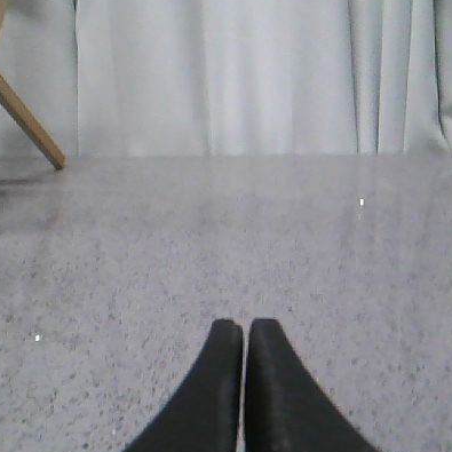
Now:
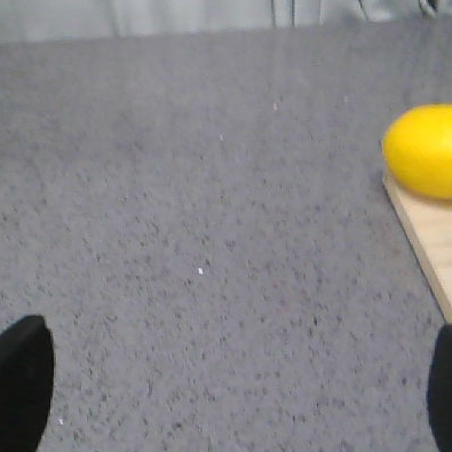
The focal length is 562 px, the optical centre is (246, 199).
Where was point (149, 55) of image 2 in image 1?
[238, 166]
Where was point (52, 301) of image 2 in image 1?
[121, 327]
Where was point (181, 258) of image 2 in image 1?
[261, 304]
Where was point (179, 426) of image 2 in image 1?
hidden
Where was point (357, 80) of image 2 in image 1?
[447, 188]
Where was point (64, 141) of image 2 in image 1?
[151, 216]
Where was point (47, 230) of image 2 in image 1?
[125, 275]
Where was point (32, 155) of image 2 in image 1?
[119, 223]
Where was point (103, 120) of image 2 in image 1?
[190, 204]
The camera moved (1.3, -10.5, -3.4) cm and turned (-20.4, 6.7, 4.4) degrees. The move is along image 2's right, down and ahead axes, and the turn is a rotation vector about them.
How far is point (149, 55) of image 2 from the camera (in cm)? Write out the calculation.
In image 1: (238, 166)
Lens distortion: small
Corrected for the turn = (238, 166) rotated by (20.4, -6.7, -4.4) degrees = (156, -46)
Disparity in y = -46 - 55 = -101 px
Pixels from centre = -46 - 199 = -245 px
Depth = (focal length · move down - pixels from centre · move ahead) / disparity = (562 · (-10.5) - (-245) · (-3.4)) / (-101) = (-5901 - 833) / (-101) = -6734 / (-101) = 66.7 cm
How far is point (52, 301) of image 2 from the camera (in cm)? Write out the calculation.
In image 1: (121, 327)
Lens distortion: small
Corrected for the turn = (121, 327) rotated by (20.4, -6.7, -4.4) degrees = (55, 137)
Disparity in y = 137 - 301 = -164 px
Pixels from centre = 137 - 199 = -62 px
Depth = (focal length · move down - pixels from centre · move ahead) / disparity = (562 · (-10.5) - (-62) · (-3.4)) / (-164) = (-5901 - 210.8) / (-164) = -6111.8 / (-164) = 37.3 cm
